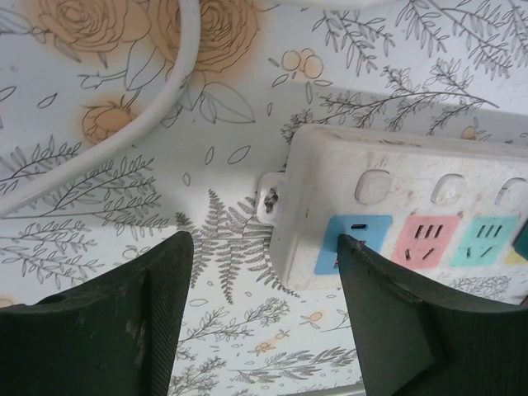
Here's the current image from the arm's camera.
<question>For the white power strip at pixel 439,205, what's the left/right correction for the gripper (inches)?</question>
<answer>Just about 3.3 inches right.</answer>
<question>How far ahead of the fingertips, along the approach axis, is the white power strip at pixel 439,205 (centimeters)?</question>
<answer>1.6 centimeters.</answer>
